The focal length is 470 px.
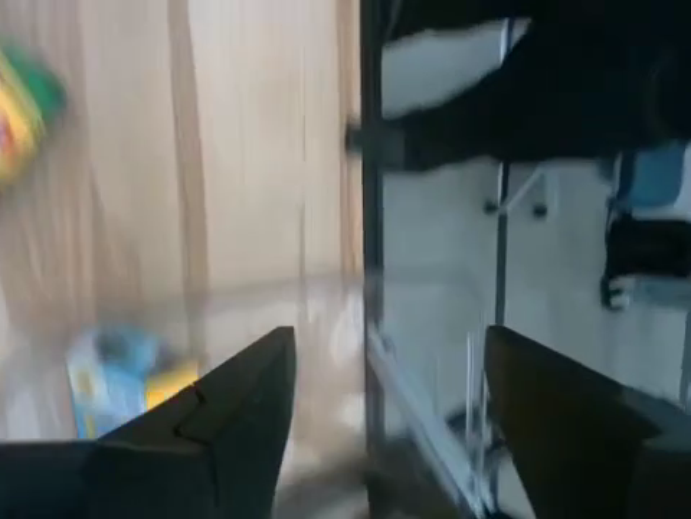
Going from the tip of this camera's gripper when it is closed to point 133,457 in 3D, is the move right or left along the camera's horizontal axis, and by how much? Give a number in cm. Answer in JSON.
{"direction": "left", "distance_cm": 3.1}

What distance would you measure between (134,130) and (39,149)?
0.152 feet

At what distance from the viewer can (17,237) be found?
0.226 meters

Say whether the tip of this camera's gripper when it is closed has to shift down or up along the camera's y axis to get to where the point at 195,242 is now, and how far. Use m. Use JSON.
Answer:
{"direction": "up", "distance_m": 0.030}

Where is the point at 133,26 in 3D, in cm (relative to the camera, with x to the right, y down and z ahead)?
(-11.3, -12.4, 24.9)

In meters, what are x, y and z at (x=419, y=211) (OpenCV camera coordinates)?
(0.258, -0.167, 1.617)

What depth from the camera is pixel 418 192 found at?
1604 mm

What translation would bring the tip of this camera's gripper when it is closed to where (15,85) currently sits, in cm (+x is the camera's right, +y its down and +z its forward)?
(-15.5, -9.5, 9.4)

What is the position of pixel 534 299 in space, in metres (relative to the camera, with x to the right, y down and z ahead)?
(0.886, 0.185, 2.159)

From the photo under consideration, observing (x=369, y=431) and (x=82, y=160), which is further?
(x=369, y=431)

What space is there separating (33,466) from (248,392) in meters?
0.038

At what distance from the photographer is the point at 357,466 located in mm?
374

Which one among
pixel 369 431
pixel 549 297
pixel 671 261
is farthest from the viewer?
pixel 671 261

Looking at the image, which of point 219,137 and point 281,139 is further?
point 281,139

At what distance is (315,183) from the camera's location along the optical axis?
1.099ft

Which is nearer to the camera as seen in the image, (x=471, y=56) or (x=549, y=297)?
(x=471, y=56)

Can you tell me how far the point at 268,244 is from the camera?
315 mm

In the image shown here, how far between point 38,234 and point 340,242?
19.2 cm

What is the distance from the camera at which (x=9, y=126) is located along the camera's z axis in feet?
0.658

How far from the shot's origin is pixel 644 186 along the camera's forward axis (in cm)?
147.3

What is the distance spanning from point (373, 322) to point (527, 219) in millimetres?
1855

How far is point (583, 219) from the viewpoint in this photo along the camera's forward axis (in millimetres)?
2419

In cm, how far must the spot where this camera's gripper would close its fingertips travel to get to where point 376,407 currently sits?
28.5

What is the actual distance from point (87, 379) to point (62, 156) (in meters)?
0.117

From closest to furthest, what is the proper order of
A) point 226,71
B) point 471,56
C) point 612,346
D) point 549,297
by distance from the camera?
point 226,71, point 471,56, point 549,297, point 612,346

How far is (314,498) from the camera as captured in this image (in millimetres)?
346

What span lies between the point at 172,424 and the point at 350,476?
1.111 ft
